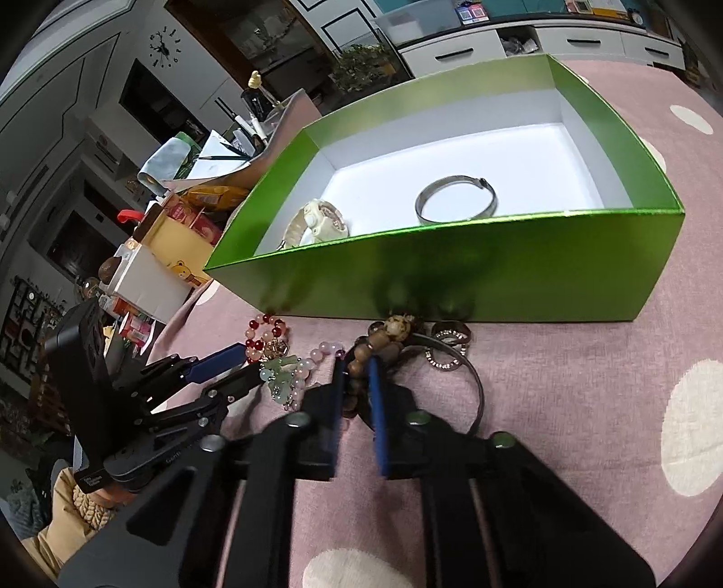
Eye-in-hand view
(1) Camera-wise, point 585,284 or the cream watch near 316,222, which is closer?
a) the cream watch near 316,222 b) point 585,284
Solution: b
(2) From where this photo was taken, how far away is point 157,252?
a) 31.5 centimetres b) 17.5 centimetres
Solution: a
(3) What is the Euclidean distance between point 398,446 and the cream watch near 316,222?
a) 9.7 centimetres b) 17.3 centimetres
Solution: b
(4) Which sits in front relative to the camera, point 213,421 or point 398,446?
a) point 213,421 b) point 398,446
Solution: b
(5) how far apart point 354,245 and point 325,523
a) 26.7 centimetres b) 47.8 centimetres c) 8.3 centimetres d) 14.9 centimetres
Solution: d
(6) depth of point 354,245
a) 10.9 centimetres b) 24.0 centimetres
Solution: a
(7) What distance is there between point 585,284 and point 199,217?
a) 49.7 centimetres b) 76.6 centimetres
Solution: a
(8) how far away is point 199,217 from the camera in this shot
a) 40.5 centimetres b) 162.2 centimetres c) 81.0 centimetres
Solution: a
